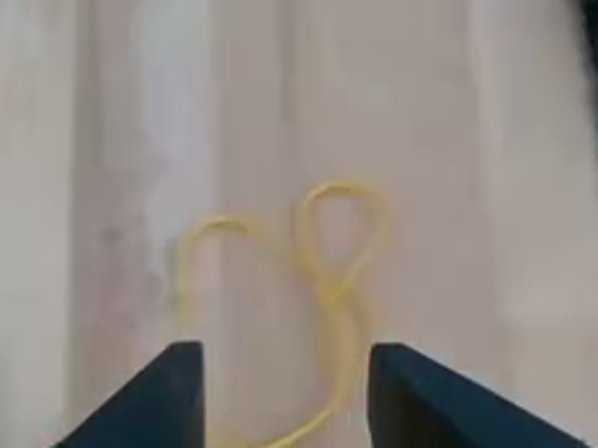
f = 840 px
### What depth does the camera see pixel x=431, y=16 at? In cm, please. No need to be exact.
30 centimetres

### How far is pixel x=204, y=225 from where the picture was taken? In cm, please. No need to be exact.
25 centimetres

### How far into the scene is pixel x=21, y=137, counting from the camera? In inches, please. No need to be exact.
10 inches

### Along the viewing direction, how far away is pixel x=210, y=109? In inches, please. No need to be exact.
11 inches

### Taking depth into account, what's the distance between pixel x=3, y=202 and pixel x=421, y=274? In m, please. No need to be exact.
0.13 metres

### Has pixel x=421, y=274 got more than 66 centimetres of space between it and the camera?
no

